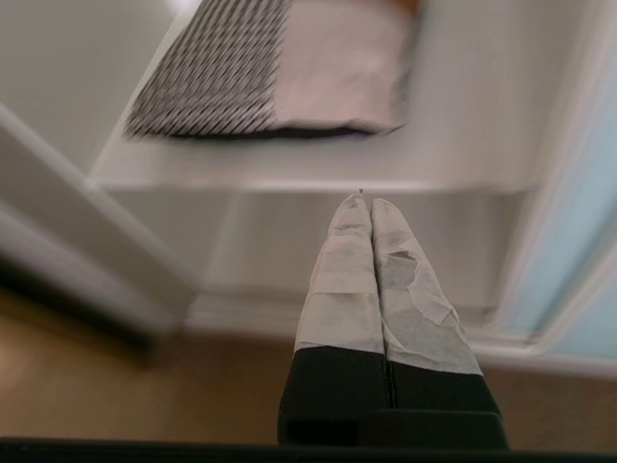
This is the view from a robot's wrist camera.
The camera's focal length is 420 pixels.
Of the spot at pixel [152, 370] and the cushion at [275, 71], the one in front from the camera's view is the cushion at [275, 71].
Of the two, the spot at pixel [594, 361] and the spot at pixel [423, 27], the one nearest the camera is the spot at pixel [423, 27].
From the lens, the spot at pixel [555, 373] is about 0.873m away.
